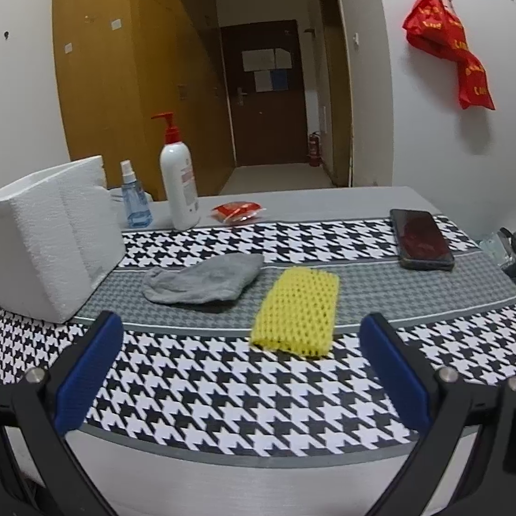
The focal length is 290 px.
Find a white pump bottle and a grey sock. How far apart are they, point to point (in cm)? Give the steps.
White pump bottle: pixel (179, 186), depth ~ 44.9 cm
Grey sock: pixel (205, 279), depth ~ 32.1 cm
Difference across the image ~ 14.2 cm
Depth difference = 44.9 - 32.1 = 12.8 cm
Straight-line distance = sqrt(difference across the image**2 + depth difference**2) = sqrt(14.2**2 + 12.8**2) = 19.1 cm
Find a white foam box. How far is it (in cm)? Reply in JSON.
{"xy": [48, 237], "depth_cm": 26.0}
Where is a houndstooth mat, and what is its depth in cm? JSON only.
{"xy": [222, 385], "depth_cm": 20.6}
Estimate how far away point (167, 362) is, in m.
0.23
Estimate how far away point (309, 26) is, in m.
2.99
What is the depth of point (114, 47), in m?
1.21
